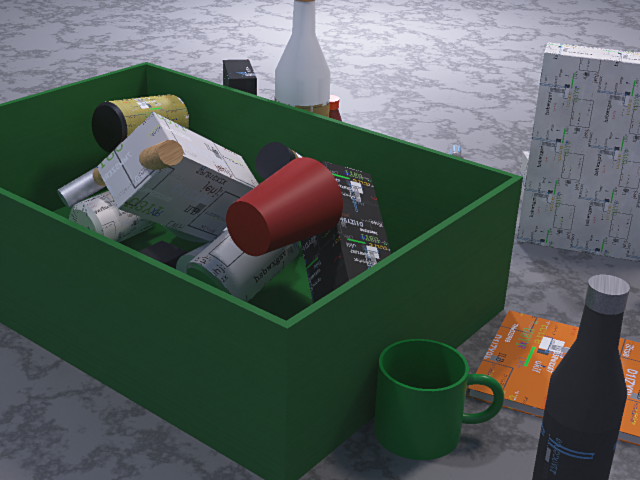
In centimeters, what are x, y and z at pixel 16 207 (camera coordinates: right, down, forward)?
(-30.3, -3.2, 94.1)

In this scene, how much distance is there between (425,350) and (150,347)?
0.261 metres

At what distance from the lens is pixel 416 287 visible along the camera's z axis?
90.7cm

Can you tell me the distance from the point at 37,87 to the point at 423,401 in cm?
118.1

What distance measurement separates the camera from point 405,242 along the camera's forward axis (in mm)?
1157

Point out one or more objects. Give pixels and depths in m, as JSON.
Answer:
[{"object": "box", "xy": [178, 187], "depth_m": 0.991}, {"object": "cup", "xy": [286, 208], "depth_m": 0.920}]

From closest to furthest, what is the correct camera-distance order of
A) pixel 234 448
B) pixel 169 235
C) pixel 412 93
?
pixel 234 448, pixel 169 235, pixel 412 93

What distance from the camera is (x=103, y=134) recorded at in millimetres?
1215

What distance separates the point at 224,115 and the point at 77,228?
0.432 metres

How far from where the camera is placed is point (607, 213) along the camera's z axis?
1206 millimetres

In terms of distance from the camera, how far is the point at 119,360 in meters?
0.921

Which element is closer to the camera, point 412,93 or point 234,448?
point 234,448

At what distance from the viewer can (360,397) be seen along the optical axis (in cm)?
88.6

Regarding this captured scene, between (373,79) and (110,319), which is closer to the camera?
(110,319)

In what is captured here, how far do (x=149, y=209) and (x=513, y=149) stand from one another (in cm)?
75.8

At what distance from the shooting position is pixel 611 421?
2.394 feet

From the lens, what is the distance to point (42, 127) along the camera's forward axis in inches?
48.52

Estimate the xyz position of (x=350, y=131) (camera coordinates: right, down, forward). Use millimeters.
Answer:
(37, -132, 1149)
